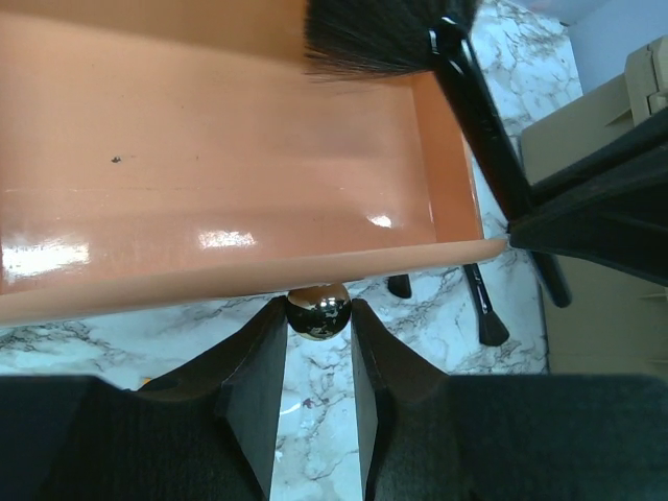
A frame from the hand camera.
Guess how far point (68,188) is from the lens. (in inches) Reply in plain English.
Answer:
It's roughly 5.2 in from the lens.
If I'm looking through this camera, how far away is point (54,315) (inches)? Reply in plain English.
Answer:
Point (54,315) sits about 3.3 in away.
How far is point (54,315) from point (280,471) (inches)? Reply in plain English.
Answer:
Approximately 11.5 in.
I need to know: is point (276,173) over 16 in from the camera?
Answer:
Nope.
Camera distance of point (450,237) (inches)? Reply in plain English.
Answer:
8.1 in or so.
Tell me the distance between the camera and point (256,133). (in inches) Reply in plain English.
Answer:
Approximately 6.7 in.
I'm wondering how far point (68,188) is from point (351,181). (in inches) Reply in plain English.
Answer:
Roughly 4.4 in.
Estimate how far from the lens point (280,471) is. (in inches) Reply in plain English.
Answer:
I'd say 12.9 in.
